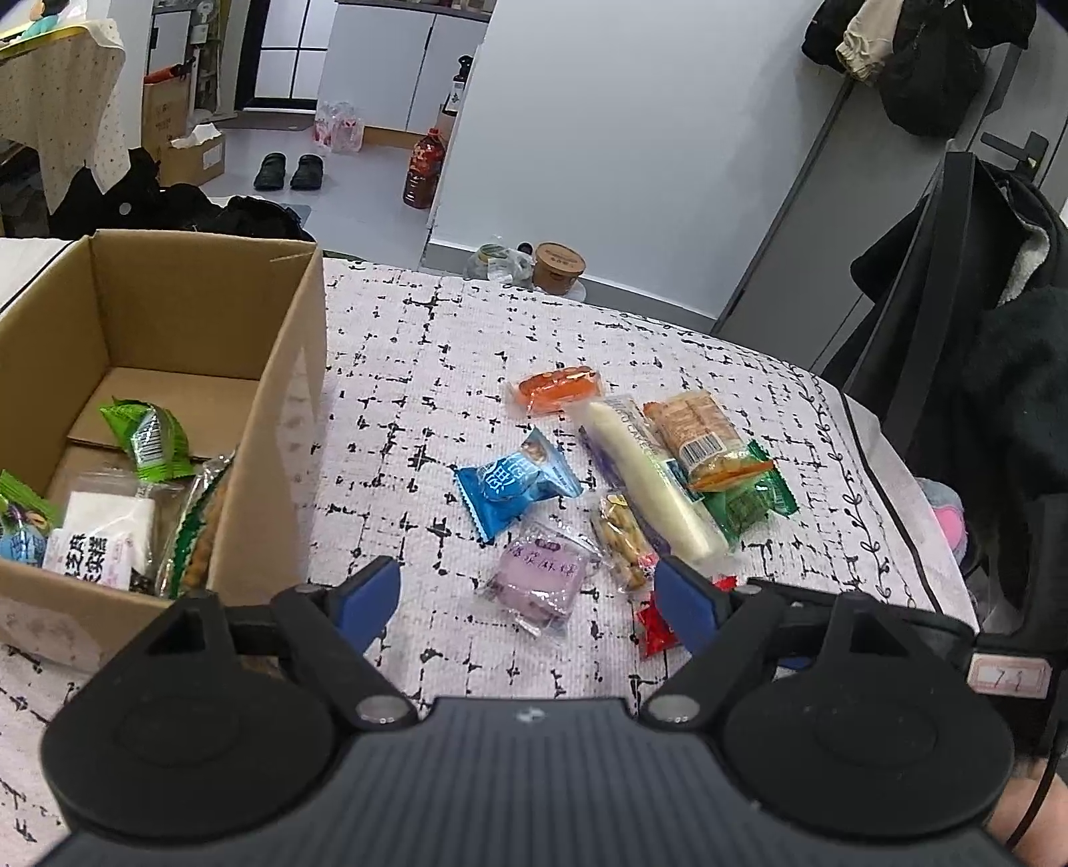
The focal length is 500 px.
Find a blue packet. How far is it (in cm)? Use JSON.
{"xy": [498, 492], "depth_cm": 24.8}
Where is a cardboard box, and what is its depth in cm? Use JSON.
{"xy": [201, 326], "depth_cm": 24.0}
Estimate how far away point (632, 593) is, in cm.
24.7
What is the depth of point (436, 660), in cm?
19.8
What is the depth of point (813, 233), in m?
1.081
